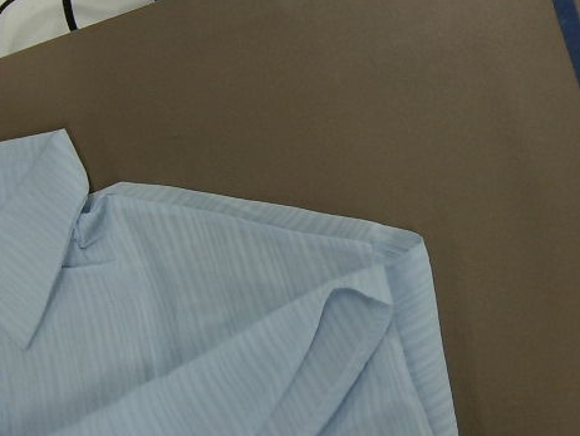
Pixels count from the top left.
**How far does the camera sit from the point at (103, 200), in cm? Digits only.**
33.0

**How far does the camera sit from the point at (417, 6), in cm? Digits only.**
30.0

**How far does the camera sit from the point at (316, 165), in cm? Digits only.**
30.9

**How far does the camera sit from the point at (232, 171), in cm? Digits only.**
31.9

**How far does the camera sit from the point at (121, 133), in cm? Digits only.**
33.3

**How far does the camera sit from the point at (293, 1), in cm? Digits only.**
31.5

